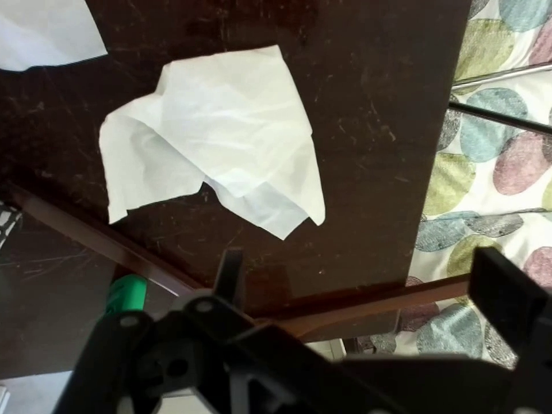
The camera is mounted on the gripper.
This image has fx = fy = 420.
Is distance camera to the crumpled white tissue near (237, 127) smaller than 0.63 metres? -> Yes
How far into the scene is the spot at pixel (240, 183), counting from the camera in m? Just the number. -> 0.303
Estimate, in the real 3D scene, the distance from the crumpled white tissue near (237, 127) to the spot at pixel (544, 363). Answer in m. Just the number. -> 0.220
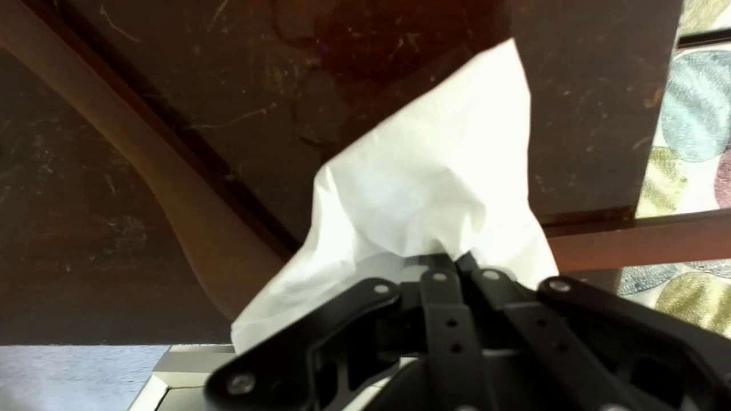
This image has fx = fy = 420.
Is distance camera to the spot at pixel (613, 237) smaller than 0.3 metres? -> Yes
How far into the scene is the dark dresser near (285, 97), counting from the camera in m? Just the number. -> 0.167
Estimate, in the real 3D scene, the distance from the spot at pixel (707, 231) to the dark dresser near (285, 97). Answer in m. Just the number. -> 0.185
